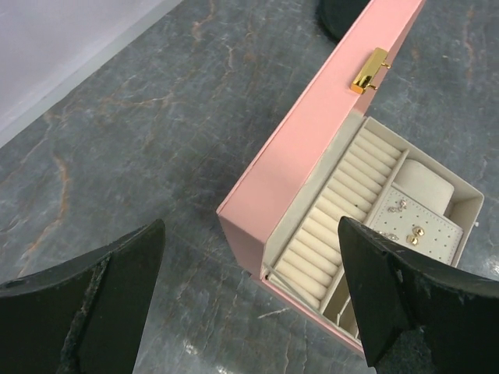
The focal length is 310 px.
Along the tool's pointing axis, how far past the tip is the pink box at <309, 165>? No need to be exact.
Around 1 in

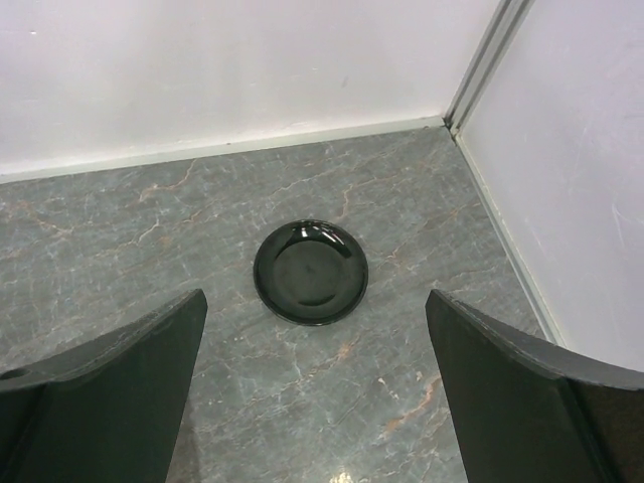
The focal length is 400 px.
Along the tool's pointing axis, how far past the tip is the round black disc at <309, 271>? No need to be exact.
Around 9 in

